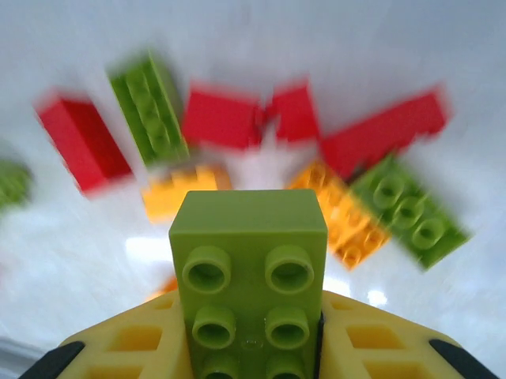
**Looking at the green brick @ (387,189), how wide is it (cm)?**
I'd say 2.9 cm.

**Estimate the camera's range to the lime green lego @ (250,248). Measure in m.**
About 0.063 m from the camera.

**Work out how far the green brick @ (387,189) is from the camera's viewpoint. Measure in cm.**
I'd say 17.2 cm.

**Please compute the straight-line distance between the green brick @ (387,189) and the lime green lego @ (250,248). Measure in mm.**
About 133 mm.

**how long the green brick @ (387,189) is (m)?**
About 0.064 m, I think.

